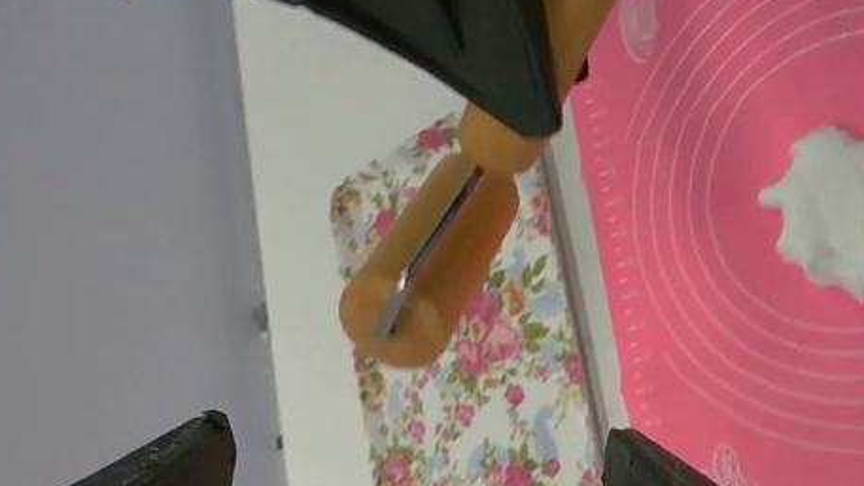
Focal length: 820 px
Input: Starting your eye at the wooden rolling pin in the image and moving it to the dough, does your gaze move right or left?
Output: Right.
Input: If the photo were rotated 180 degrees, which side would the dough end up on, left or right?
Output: Left.
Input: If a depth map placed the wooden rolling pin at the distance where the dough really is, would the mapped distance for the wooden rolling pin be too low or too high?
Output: Too high.
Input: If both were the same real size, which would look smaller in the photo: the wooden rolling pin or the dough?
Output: The dough.
